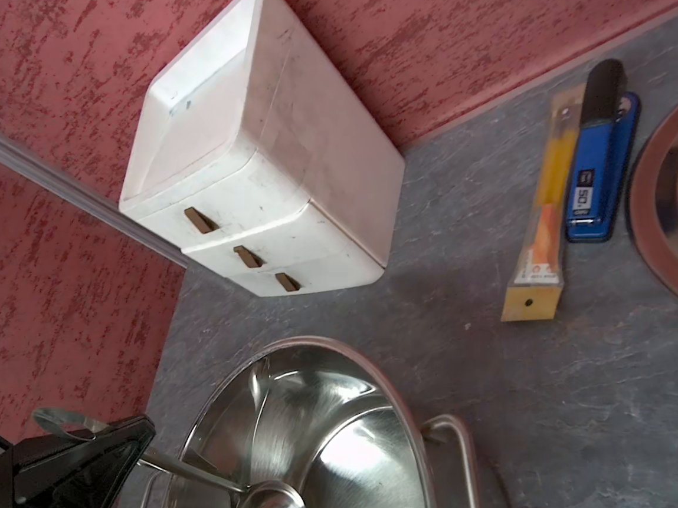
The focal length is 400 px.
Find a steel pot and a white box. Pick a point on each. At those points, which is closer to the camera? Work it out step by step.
Steel pot: at (307, 418), depth ≈ 43.5 cm
White box: at (260, 141), depth ≈ 37.3 cm
Compare the depths: 37.3 < 43.5
Closer to the camera: white box
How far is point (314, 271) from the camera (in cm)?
52.8
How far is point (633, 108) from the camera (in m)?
0.383
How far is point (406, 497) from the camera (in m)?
0.390
